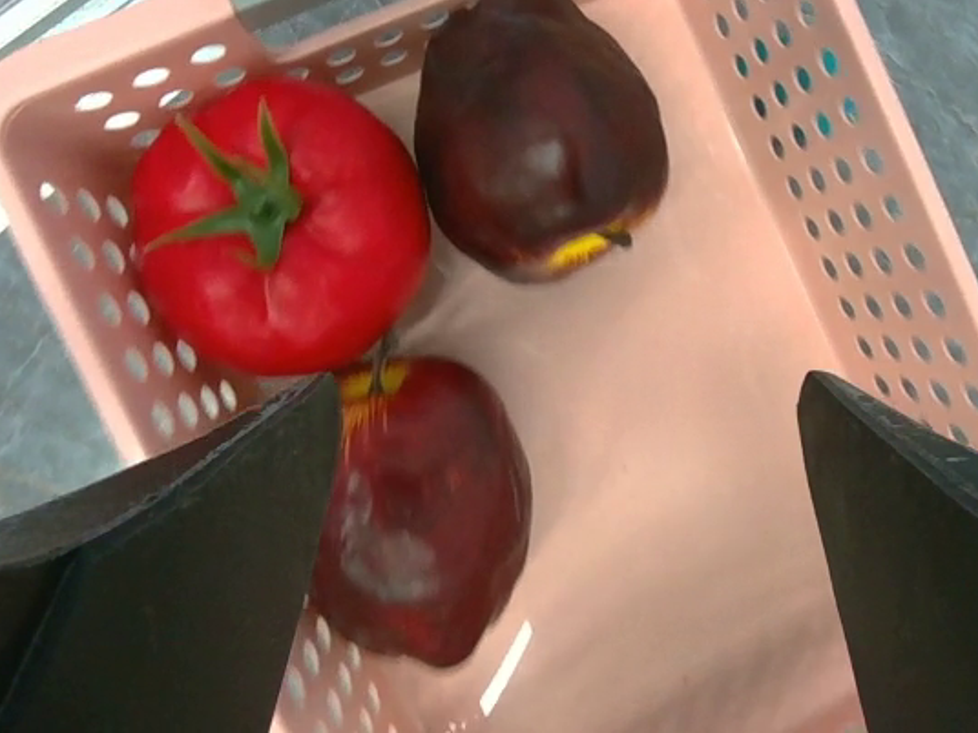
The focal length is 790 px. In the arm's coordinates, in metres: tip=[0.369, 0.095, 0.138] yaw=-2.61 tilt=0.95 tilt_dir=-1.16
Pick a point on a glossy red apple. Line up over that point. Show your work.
Glossy red apple: at (424, 540)
Where the gripper would land: (515, 373)
Error right in the image ≈ -0.029 m
Error up in the image ≈ -0.039 m
Image right, in the arm's axes = (cos(yaw), sin(yaw)) = (cos(-2.61), sin(-2.61)) = (-0.862, -0.507)
Image up, in the arm's axes = (-sin(yaw), cos(yaw)) = (0.507, -0.862)
Move = error right × image right + error up × image up = -0.029 × (-0.862, -0.507) + (-0.039) × (0.507, -0.862) = (0.005, 0.048) m
Goal = tip + move = (0.369, 0.095) + (0.005, 0.048) = (0.374, 0.143) m
Distance to move = √(0.005² + 0.048²) = 0.048 m
Lined up to begin with (within 0.02 m)? 0.048 ≥ 0.02, so no
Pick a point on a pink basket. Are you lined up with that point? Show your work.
Pink basket: at (796, 268)
Where the gripper would land: (515, 373)
Error right in the image ≈ 0.102 m
Error up in the image ≈ 0.037 m
Image right, in the arm's axes = (cos(yaw), sin(yaw)) = (cos(-2.61), sin(-2.61)) = (-0.862, -0.507)
Image up, in the arm's axes = (-sin(yaw), cos(yaw)) = (0.507, -0.862)
Move = error right × image right + error up × image up = 0.102 × (-0.862, -0.507) + 0.037 × (0.507, -0.862) = (-0.069, -0.084) m
Goal = tip + move = (0.369, 0.095) + (-0.069, -0.084) = (0.300, 0.011) m
Distance to move = √((-0.069)² + (-0.084)²) = 0.109 m
Lined up (within 0.02 m)? 0.109 ≥ 0.02, so no
